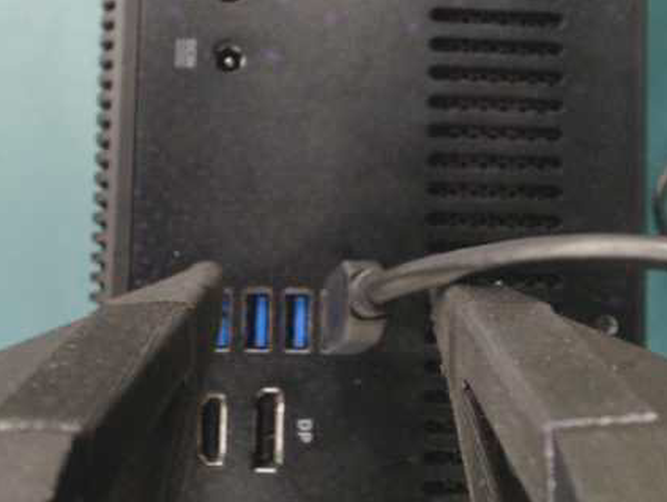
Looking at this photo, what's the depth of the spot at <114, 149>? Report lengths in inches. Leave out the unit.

8.9

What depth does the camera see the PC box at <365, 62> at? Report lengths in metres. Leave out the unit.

0.232

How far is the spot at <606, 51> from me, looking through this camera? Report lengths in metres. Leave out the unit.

0.237

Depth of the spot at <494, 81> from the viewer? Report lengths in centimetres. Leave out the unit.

23.7

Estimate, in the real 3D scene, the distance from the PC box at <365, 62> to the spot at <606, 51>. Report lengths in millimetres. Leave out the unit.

57

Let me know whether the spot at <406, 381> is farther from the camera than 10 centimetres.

Yes.

